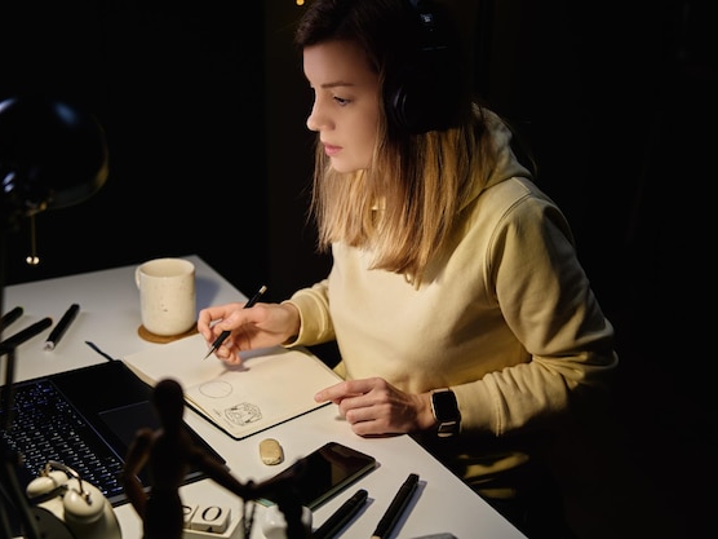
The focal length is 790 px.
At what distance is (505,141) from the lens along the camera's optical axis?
4.14 ft

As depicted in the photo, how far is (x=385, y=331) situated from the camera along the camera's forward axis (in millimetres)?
1310

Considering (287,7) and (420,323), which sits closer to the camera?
(420,323)

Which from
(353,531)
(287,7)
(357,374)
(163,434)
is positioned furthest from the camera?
(287,7)

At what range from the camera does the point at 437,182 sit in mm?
1210

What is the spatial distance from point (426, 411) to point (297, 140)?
1200 mm

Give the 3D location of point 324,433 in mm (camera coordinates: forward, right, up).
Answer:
(1151, -50, -239)

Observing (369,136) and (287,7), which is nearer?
(369,136)

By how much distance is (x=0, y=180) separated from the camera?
626 mm

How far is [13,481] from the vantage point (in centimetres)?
64

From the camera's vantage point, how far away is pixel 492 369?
4.25 ft

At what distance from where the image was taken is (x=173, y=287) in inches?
55.7

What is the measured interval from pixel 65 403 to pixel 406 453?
51 cm

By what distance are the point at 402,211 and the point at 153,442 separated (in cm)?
68

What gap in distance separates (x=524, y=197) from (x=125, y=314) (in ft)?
2.63

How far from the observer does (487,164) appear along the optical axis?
4.05 ft

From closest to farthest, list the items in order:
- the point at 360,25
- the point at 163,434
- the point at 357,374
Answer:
1. the point at 163,434
2. the point at 360,25
3. the point at 357,374

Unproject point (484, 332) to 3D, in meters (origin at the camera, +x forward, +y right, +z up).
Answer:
(1.27, 0.20, -0.10)

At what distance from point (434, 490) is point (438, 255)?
1.25 ft

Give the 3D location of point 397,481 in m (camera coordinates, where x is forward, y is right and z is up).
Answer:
(1.05, 0.05, -0.28)

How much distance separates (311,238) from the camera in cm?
234

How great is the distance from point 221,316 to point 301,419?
1.01 ft
